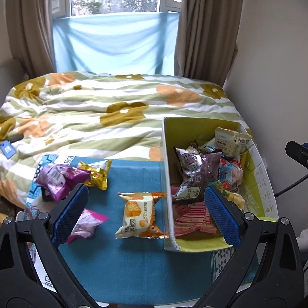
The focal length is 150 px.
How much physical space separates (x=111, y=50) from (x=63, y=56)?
1.722 ft

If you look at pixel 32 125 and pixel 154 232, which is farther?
pixel 32 125

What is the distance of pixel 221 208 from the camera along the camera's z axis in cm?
8.7

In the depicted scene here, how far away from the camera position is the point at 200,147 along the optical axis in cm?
41.2

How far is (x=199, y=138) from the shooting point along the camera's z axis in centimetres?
41.8

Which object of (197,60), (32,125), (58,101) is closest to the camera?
(32,125)

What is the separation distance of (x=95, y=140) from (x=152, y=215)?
1.754 feet

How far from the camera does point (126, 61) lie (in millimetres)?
1181

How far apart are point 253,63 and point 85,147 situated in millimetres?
1239

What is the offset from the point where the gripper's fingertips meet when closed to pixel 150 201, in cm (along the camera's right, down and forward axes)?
(-0.2, 7.9, 18.3)

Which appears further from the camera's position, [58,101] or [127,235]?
[58,101]

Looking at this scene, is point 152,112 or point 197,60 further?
point 197,60

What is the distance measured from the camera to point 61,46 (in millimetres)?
918

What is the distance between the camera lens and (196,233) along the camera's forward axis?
0.289 meters

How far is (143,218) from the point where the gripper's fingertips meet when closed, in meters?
0.194

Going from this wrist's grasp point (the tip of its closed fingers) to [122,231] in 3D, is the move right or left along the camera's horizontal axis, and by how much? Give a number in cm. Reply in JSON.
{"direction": "left", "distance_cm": 6.0}

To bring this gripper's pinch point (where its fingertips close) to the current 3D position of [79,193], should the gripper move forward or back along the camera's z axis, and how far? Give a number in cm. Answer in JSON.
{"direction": "back", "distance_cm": 3.7}

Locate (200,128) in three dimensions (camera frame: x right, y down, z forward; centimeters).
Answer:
(13.3, -7.2, 39.9)

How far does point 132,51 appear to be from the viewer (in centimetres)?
111.0

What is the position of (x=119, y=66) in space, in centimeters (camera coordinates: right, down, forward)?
(-32.4, -85.0, 120.8)

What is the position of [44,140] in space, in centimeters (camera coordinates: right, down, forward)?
(-63.9, -6.8, 67.6)

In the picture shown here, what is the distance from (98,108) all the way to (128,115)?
0.217 meters

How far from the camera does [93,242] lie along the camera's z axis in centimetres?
28.8

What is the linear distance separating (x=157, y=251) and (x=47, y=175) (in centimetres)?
31.5

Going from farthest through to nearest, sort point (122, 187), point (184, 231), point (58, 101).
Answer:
point (58, 101) → point (122, 187) → point (184, 231)

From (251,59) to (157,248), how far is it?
125.1cm

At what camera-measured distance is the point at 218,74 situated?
1.158m
